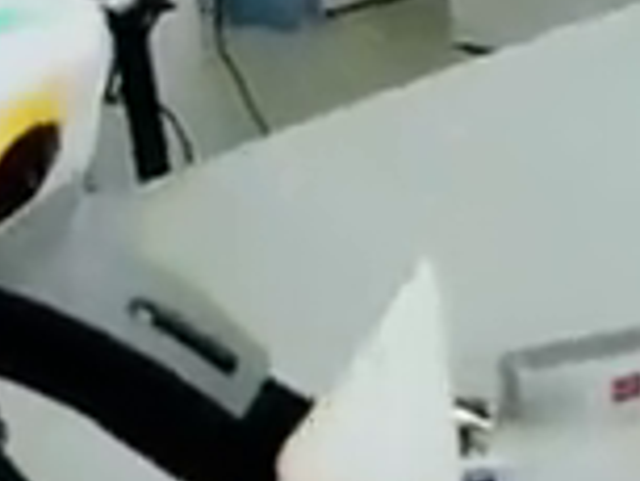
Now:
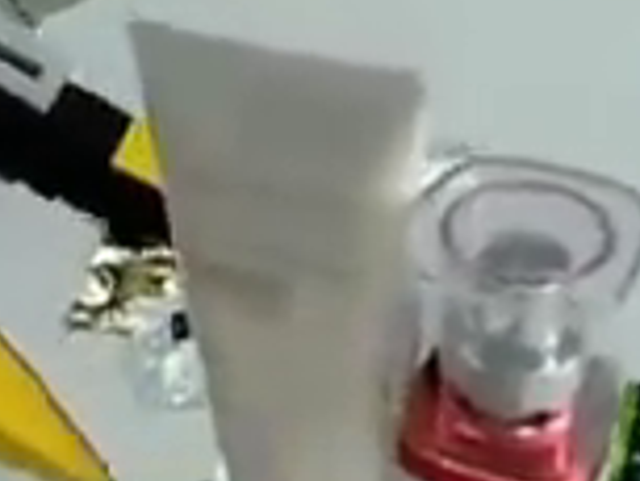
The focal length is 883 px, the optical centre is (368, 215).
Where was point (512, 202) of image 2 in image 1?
out of view
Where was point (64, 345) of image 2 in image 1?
out of view
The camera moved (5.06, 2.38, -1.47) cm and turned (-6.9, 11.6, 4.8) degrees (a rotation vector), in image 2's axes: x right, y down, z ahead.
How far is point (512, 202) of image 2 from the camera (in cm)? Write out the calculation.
Same point in image 1: out of view, so can't triangulate
Depth by eye ≈ 14.4 cm
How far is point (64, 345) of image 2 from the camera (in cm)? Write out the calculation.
Same point in image 1: out of view, so can't triangulate
Depth by eye ≈ 35.8 cm
